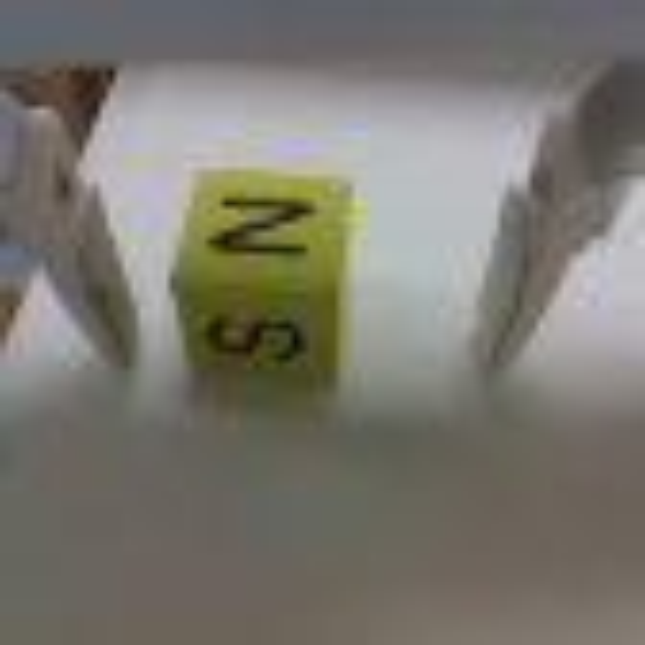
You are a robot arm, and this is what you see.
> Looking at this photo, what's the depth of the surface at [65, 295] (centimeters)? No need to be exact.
17 centimeters
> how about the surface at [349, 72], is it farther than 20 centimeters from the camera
yep
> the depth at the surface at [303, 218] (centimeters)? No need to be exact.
17 centimeters
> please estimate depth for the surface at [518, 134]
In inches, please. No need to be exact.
9 inches
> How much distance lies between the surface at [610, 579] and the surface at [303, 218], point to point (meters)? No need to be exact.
0.10 meters
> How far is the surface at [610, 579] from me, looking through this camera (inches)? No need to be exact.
6 inches
